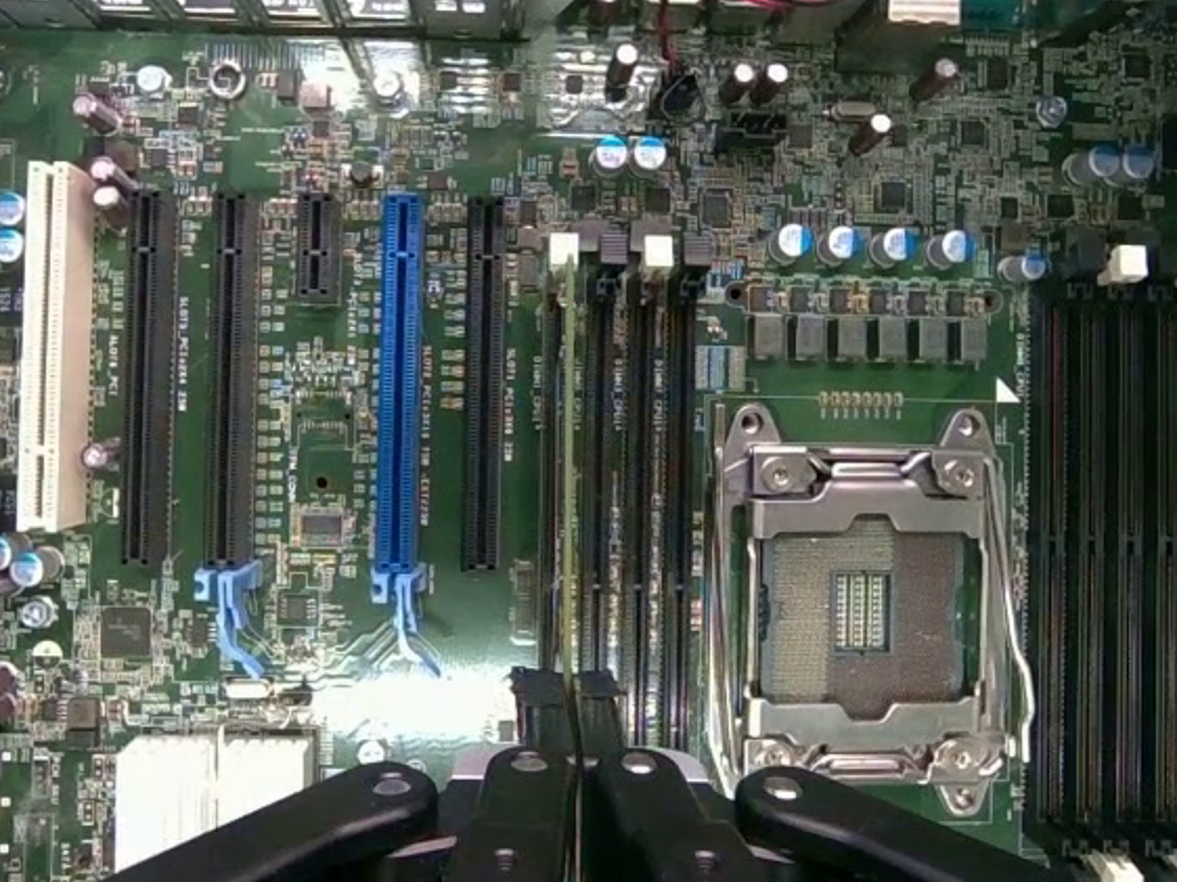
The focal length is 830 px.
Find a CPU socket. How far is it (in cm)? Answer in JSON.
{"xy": [865, 598], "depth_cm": 20.7}
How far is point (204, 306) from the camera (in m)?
0.206
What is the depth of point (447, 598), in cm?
20.6
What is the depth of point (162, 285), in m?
0.203
